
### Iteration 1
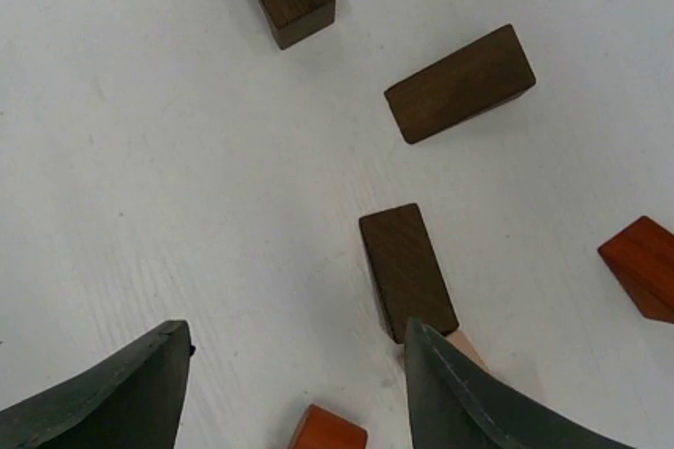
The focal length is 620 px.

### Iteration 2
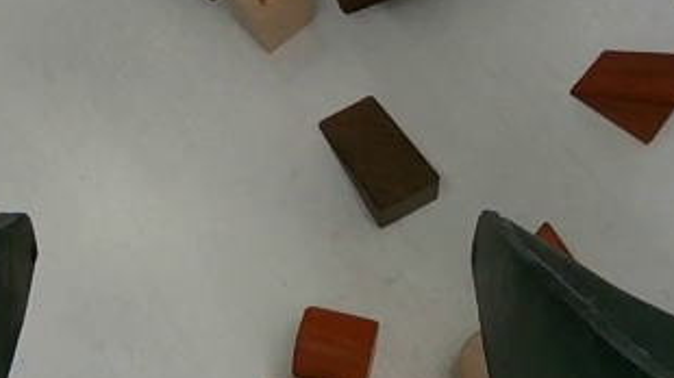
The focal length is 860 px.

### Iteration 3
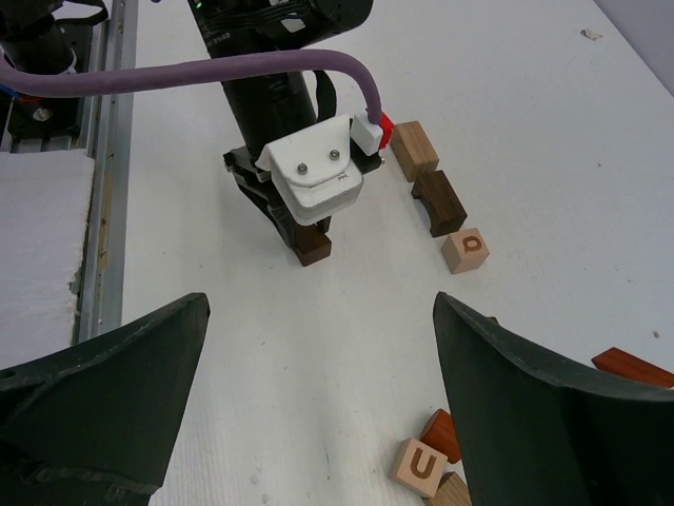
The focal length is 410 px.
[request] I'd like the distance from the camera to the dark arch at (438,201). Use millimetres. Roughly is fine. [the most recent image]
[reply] about 405 millimetres
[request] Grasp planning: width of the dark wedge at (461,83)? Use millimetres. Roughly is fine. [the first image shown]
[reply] about 31 millimetres
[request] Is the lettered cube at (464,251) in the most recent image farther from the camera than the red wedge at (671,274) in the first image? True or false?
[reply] true
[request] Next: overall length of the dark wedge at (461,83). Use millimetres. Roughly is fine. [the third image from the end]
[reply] about 64 millimetres
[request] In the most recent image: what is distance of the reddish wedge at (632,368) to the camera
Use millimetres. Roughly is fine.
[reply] about 346 millimetres
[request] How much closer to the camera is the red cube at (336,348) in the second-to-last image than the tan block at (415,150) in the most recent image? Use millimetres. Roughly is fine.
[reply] 104 millimetres
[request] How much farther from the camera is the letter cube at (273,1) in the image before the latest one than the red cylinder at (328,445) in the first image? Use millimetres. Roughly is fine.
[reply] 125 millimetres
